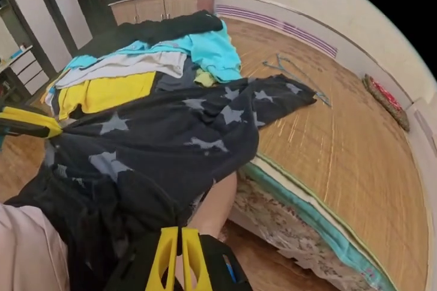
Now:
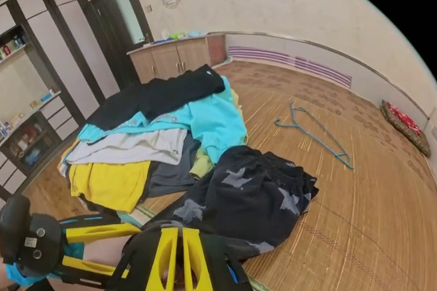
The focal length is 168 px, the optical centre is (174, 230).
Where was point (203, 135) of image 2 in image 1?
[202, 59]
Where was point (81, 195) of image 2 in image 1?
[78, 108]
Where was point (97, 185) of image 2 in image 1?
[97, 95]
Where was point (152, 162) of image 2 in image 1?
[157, 72]
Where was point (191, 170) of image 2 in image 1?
[195, 80]
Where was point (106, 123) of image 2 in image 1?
[100, 52]
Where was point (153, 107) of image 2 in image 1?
[154, 35]
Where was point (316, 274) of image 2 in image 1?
[311, 161]
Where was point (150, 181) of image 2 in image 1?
[156, 86]
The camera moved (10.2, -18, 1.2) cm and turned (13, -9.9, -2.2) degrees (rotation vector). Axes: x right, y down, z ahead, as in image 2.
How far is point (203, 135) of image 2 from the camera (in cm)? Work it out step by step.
In image 1: (202, 59)
Lens distortion: too large to triangulate
Depth ≈ 46.1 cm
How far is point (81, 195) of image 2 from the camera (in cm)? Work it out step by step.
In image 1: (78, 108)
Lens distortion: too large to triangulate
Depth ≈ 54.7 cm
